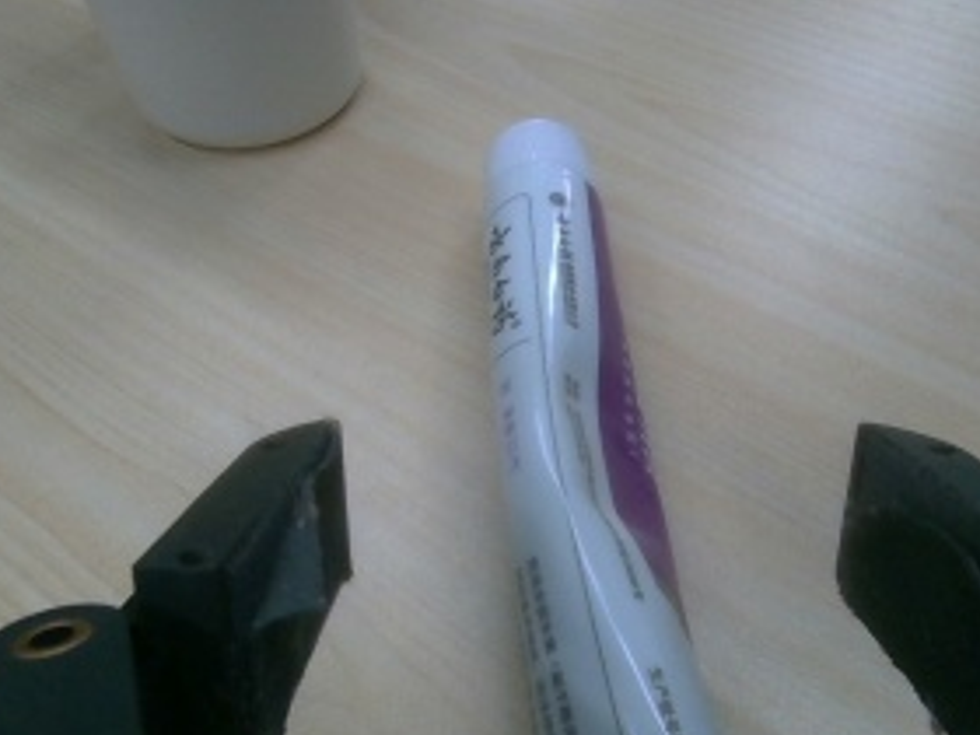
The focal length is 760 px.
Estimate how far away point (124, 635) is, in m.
0.06
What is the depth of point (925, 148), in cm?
22.7
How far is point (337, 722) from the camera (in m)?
0.13
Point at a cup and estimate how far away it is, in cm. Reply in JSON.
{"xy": [239, 64], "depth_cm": 20.2}
